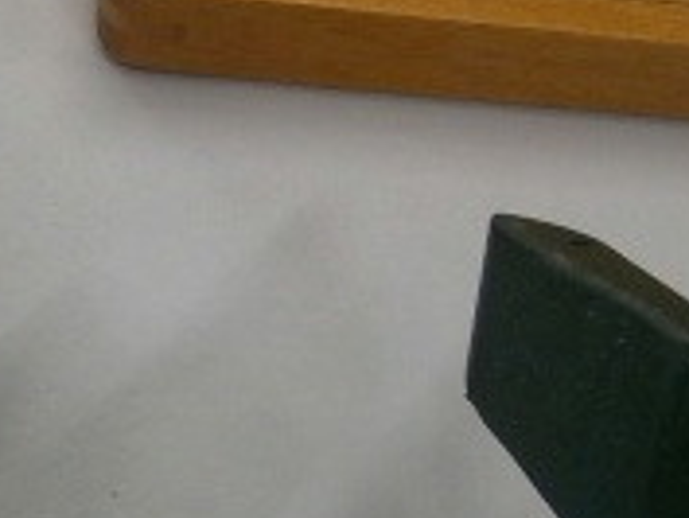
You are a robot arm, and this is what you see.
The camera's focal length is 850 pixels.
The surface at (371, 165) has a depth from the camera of 15 cm.
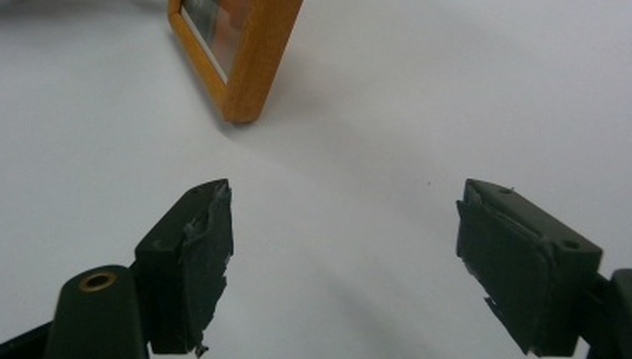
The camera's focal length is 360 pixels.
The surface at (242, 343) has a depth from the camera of 14 cm.
